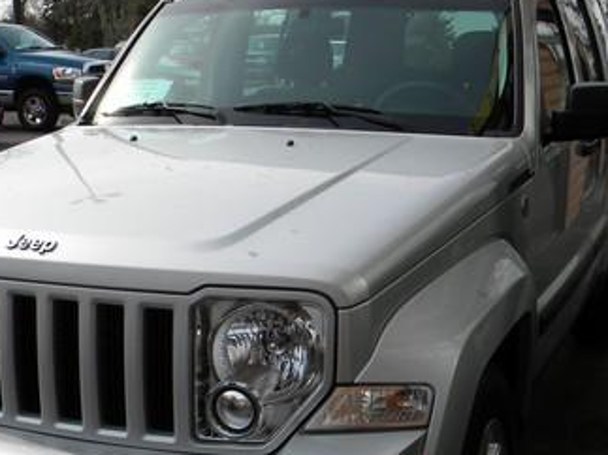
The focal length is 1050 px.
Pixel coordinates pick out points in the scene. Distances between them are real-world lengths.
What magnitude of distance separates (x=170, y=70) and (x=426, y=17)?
3.39 feet

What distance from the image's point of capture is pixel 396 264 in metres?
2.55

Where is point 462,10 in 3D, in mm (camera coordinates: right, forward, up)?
(593, 3943, 814)

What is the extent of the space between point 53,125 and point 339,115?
15.8 metres

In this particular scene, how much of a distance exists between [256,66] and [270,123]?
0.37m

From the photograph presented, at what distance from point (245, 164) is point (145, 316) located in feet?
2.98

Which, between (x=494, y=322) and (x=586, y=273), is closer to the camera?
(x=494, y=322)

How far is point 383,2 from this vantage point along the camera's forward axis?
4.03 m

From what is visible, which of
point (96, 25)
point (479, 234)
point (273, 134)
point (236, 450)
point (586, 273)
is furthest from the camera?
point (96, 25)

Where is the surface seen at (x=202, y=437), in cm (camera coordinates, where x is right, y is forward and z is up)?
(-23, 245, -49)

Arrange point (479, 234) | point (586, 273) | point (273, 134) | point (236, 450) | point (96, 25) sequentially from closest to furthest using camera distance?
point (236, 450) → point (479, 234) → point (273, 134) → point (586, 273) → point (96, 25)

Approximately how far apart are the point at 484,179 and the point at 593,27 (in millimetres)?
2503

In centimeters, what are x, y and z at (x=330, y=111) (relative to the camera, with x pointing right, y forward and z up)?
(10, 377, 41)

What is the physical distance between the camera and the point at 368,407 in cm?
238

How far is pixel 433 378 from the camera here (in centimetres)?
244

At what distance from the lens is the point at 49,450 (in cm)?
256

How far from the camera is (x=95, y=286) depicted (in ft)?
8.15

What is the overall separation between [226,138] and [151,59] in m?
0.84

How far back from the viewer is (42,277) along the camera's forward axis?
255 centimetres

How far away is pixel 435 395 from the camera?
7.97 ft

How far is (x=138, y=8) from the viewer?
4424 cm

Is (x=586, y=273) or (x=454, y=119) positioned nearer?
(x=454, y=119)

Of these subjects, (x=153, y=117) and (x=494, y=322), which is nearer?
(x=494, y=322)
